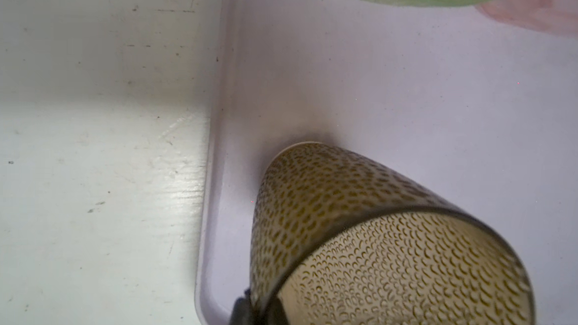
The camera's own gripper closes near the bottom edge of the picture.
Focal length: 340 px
Right now, the tray at (573, 138) is 21 cm from the gripper tips.
